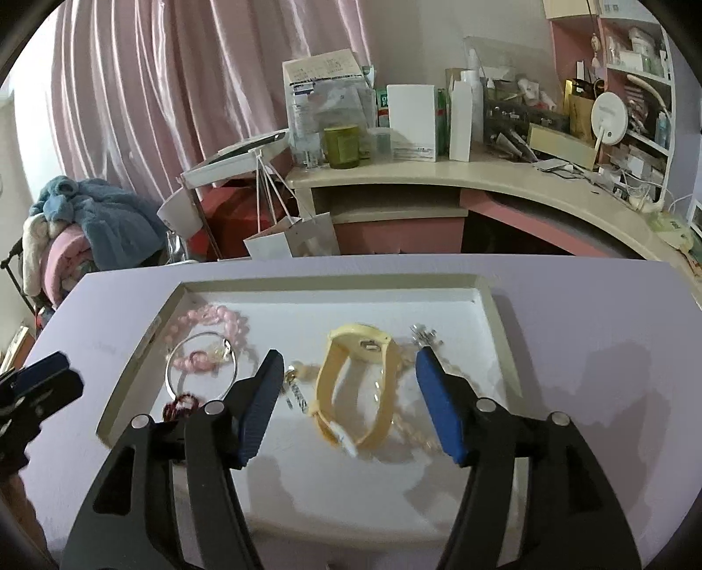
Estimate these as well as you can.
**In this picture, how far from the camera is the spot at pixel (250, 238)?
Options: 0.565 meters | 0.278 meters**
0.565 meters

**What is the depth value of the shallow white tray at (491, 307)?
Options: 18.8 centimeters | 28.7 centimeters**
18.8 centimeters

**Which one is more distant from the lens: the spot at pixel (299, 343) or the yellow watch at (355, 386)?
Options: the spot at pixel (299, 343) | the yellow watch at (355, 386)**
the spot at pixel (299, 343)

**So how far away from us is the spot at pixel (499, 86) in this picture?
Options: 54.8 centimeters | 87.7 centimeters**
54.8 centimeters

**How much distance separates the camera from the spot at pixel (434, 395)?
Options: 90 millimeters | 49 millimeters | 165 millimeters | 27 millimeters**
90 millimeters

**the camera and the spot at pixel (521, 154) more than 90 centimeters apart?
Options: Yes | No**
No

